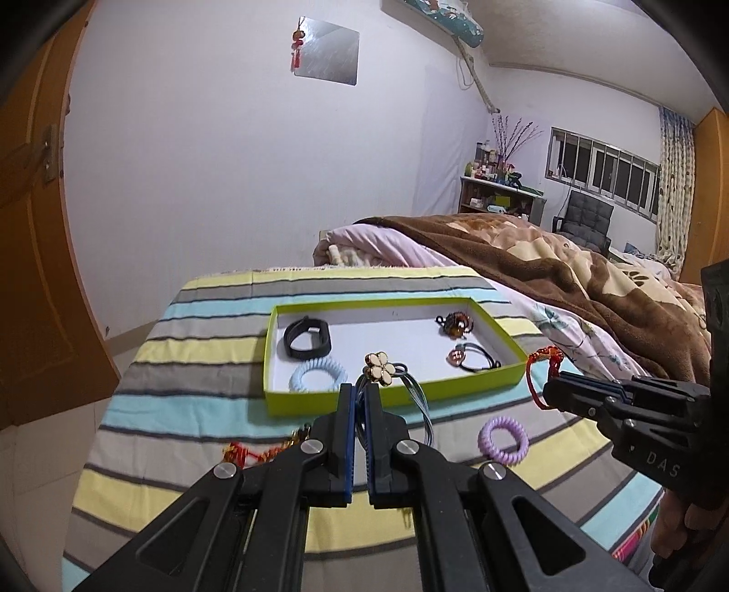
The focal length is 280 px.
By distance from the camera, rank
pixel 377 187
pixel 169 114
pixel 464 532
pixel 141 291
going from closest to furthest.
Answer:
pixel 464 532
pixel 169 114
pixel 141 291
pixel 377 187

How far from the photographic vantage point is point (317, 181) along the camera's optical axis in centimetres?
135.4

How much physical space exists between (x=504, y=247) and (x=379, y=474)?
941mm

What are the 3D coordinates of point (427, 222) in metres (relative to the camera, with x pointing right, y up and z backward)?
(0.208, 0.303, -0.830)

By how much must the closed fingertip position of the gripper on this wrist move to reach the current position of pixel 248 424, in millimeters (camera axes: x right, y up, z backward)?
(-100, -60, -93)

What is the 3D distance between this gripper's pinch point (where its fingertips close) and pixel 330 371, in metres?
0.159

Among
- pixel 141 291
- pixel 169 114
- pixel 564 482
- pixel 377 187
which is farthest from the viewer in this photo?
pixel 377 187

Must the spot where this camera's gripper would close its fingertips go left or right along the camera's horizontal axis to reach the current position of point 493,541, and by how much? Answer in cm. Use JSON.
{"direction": "right", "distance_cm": 3.0}

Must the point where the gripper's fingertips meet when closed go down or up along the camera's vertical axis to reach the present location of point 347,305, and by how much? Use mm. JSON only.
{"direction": "up", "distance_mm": 51}

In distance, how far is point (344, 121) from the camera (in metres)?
1.256

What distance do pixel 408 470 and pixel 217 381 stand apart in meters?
0.255

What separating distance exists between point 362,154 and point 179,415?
1.627 metres

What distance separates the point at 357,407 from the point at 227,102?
4.458 feet

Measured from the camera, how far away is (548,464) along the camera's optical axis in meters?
0.193

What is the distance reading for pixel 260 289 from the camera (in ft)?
1.443

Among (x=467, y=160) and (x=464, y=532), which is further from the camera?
(x=467, y=160)

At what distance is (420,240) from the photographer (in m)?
0.753

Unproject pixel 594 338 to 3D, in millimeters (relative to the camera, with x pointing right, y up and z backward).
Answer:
(517, -44, -463)

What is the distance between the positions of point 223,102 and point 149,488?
1.349 meters

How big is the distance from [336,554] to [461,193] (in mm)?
2713

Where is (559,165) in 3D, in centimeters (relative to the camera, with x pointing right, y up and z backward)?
(184.6, 142.3, -183.9)

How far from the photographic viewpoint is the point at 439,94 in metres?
1.564

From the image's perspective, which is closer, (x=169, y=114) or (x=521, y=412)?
(x=521, y=412)

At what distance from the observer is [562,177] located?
6.082ft

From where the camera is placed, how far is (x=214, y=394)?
0.808 feet

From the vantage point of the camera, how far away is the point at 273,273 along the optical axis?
489 millimetres

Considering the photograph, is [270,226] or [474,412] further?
[270,226]
